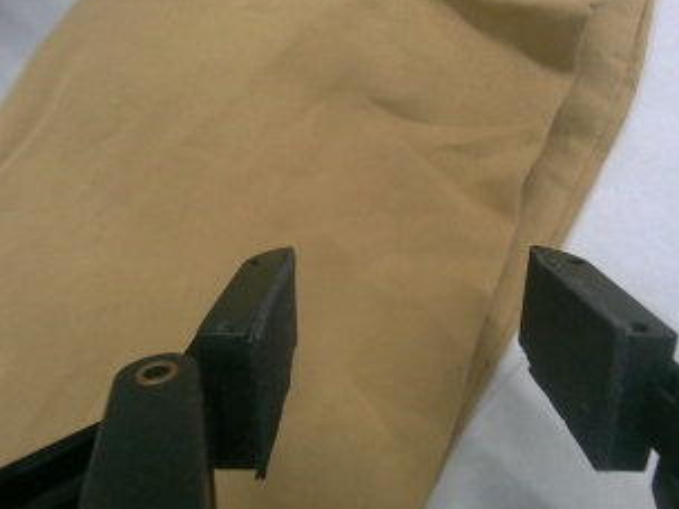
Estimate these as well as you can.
Depth to the trousers @ x=262, y=132, please. No need to be exact.
Answer: The trousers @ x=262, y=132 sits about 16 cm away.
i need the depth for the spot at pixel x=514, y=461
No need to be exact.
Answer: The camera is 11 cm from the spot at pixel x=514, y=461.
How do the spot at pixel x=613, y=313 and the spot at pixel x=378, y=382 compare, which is closer to the camera?
Answer: the spot at pixel x=613, y=313
how far away is the spot at pixel x=161, y=275 from the camera in this shot
No need to be exact.
Answer: About 14 cm.
What's the spatial distance between the spot at pixel x=613, y=313 and the trousers @ x=262, y=132? No need to be exact.
Answer: My estimate is 12 cm.
Looking at this photo, is the spot at pixel x=204, y=255 farther from the camera than the spot at pixel x=349, y=411? (Y/N)
Answer: Y
Can you estimate how far the spot at pixel x=622, y=215 is from the spot at pixel x=514, y=461? No need to be exact.
Answer: The distance is about 8 cm.
Looking at this photo, what's the depth of the spot at pixel x=622, y=215? No need to be exact.
Answer: The spot at pixel x=622, y=215 sits about 14 cm away.
